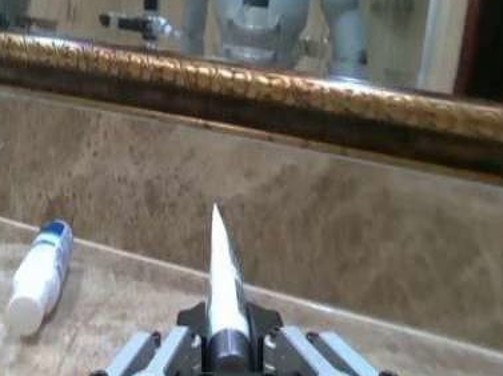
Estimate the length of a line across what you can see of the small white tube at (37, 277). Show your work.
Physical span ≈ 3.7 cm
Edges: (17, 271), (61, 285)
Apparent span = √((61 - 17)² + (285 - 271)²) = 46 px
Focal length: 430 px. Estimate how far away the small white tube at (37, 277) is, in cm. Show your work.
Depth = focal length · physical span / apparent span = 430 · 3.7 / 46 = 34.6 cm
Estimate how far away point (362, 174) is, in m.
0.44
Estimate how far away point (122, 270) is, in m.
0.47
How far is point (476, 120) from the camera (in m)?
0.39
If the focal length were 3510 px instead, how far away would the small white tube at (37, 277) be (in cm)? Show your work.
Depth = focal length · physical span / apparent span = 3510 · 3.7 / 46 = 282.3 cm
